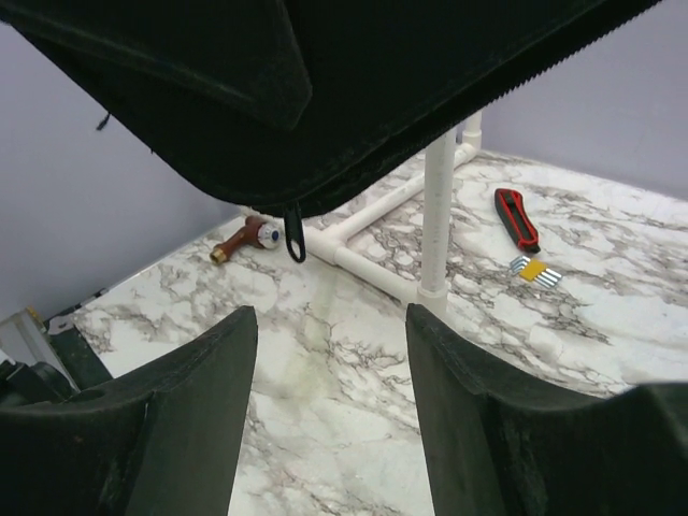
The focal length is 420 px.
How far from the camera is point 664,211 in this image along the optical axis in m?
0.597

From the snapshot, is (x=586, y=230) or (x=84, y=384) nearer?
(x=84, y=384)

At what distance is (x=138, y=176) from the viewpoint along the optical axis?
0.618 m

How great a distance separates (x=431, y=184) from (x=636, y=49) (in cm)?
43.0

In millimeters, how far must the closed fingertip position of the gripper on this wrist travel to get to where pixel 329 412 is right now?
295

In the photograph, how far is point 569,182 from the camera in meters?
0.681

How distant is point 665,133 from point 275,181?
2.273ft

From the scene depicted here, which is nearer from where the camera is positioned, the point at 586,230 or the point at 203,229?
the point at 586,230

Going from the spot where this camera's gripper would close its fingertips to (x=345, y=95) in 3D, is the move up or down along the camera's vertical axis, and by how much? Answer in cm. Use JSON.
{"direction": "up", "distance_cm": 6.1}

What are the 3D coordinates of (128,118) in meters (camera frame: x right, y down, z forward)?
(-0.054, -0.035, 0.104)

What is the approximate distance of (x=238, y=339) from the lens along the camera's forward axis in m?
0.122

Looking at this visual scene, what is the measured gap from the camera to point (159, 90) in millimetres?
100

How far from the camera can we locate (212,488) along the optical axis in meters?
0.098

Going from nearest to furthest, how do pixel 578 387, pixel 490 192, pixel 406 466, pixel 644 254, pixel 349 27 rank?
pixel 349 27, pixel 406 466, pixel 578 387, pixel 644 254, pixel 490 192

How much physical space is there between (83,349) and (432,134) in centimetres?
54.7

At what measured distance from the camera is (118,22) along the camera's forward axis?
3.26 inches

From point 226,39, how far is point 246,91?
1.2 centimetres

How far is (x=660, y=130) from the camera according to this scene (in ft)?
1.963

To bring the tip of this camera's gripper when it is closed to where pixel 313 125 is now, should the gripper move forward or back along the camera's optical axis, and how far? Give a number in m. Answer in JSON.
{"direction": "back", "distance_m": 0.038}

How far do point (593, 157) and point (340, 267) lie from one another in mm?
460

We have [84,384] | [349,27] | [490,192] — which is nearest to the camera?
[349,27]

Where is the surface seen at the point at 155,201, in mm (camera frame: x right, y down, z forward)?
(-297, -91, 651)

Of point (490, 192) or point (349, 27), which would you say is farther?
point (490, 192)

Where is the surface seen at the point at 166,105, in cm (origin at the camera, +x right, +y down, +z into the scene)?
(-4.4, -3.8, 10.3)

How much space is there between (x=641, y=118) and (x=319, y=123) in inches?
26.86

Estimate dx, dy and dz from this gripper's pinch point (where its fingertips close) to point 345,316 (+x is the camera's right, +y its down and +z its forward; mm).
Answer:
(5, 48, 361)

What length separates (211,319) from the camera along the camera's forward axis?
0.530 metres
